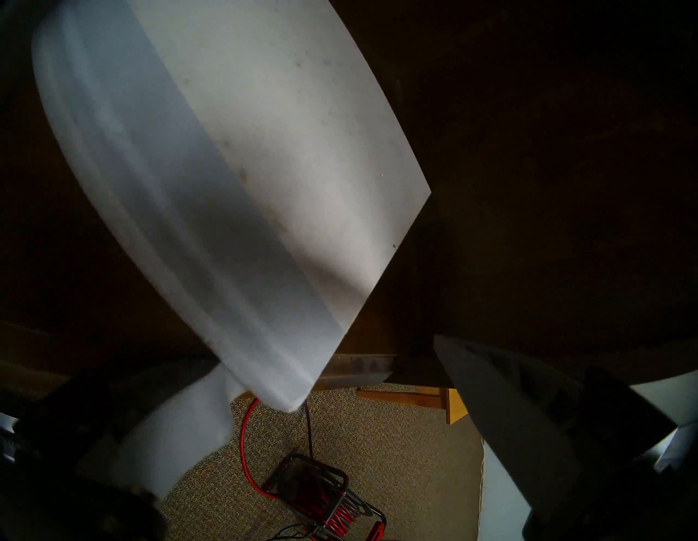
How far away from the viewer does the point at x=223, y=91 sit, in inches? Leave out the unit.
3.2

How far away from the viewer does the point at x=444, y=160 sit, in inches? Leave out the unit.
8.3

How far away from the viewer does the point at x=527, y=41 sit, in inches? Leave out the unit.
6.8

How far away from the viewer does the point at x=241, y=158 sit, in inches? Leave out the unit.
3.3

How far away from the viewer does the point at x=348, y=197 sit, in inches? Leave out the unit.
4.8

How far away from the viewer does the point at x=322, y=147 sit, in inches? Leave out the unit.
4.5

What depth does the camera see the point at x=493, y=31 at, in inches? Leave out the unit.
7.3

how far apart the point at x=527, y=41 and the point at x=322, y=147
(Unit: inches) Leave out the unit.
8.7

